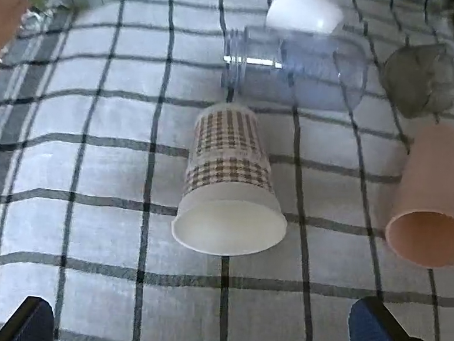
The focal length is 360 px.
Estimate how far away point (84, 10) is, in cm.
38.0
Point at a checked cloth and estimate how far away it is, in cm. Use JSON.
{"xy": [112, 280], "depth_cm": 24.7}
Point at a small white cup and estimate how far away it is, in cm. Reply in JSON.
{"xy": [303, 7], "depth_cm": 30.8}
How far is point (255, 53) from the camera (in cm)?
27.1
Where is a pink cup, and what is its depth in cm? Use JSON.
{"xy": [435, 204], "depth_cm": 20.7}
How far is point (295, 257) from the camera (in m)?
0.259
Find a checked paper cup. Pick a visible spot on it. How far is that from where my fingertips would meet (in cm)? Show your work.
Where the fingertips would meet: pixel (200, 291), depth ≈ 13.1 cm
Checked paper cup: pixel (229, 180), depth ≈ 21.1 cm
Ahead = object depth - fingertip depth = 21.1 - 13.1 = 8.0 cm
Right of the fingertips ≈ 1.7 cm
Down from the fingertips ≈ -4.4 cm
Distance = sqrt(ahead^2 + right^2 + down^2) = sqrt(8.0^2 + 1.7^2 + (-4.4)^2) = 9.3 cm
